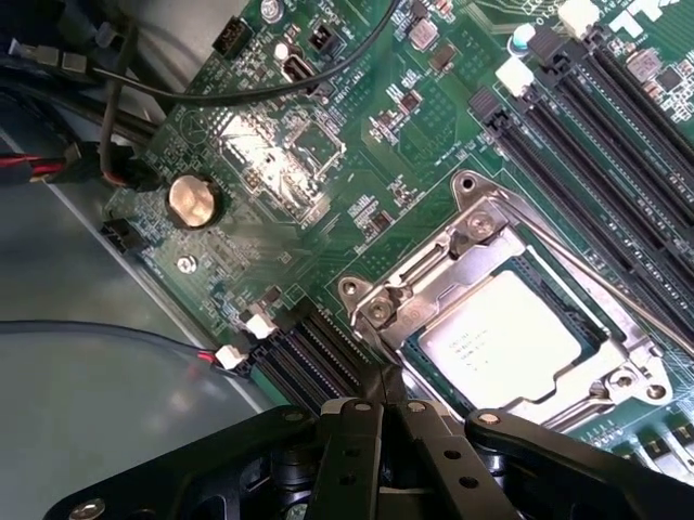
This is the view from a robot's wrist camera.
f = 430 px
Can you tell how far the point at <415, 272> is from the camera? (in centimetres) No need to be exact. The point at <415, 272> sits about 15 centimetres away.
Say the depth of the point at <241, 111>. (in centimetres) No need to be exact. Estimated at 16 centimetres.
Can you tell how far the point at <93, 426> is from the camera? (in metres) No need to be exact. 0.13 metres from the camera.
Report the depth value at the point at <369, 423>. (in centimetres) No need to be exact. Close to 10 centimetres.
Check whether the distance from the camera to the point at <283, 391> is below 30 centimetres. Yes
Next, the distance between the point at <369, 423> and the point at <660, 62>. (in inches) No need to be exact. Straight line: 5 inches.
